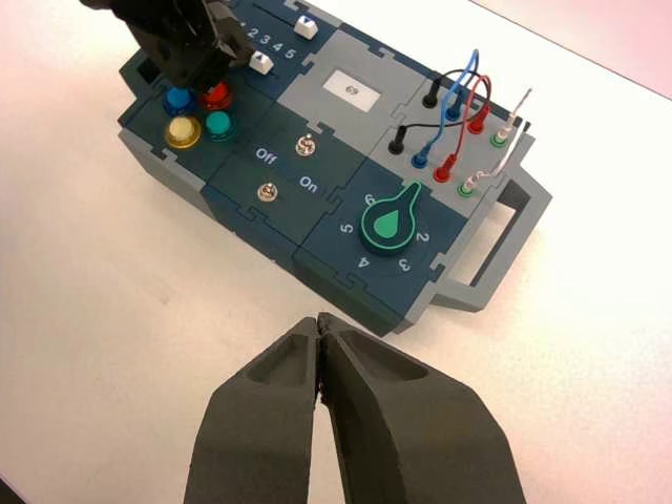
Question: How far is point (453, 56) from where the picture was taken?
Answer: Estimated at 53.1 cm.

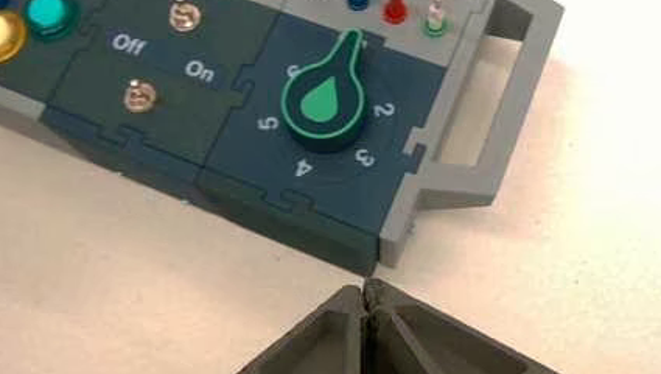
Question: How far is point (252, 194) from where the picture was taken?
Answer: Estimated at 34.4 cm.

